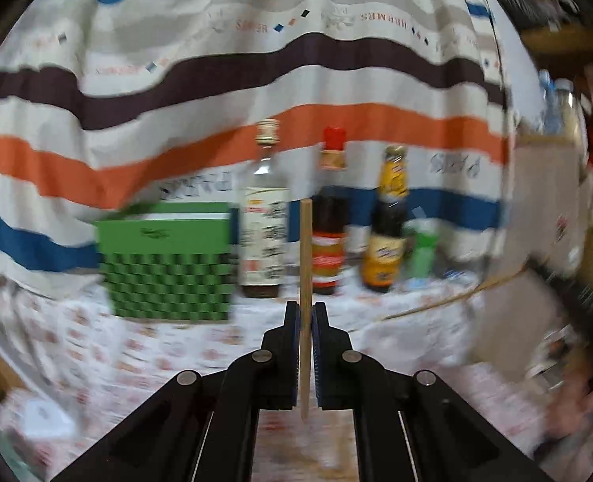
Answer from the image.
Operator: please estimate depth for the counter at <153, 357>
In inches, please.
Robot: 11.9 inches.
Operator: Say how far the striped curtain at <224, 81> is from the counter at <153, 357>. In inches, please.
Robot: 17.0 inches.
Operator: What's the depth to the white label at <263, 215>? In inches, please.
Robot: 12.6 inches.
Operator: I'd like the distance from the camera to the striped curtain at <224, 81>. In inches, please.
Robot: 11.3 inches.
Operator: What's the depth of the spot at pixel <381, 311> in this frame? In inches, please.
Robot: 14.9 inches.
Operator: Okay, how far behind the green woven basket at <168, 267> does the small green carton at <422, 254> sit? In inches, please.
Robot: 5.3 inches.
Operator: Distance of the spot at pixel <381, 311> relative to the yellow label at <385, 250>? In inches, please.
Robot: 4.1 inches.
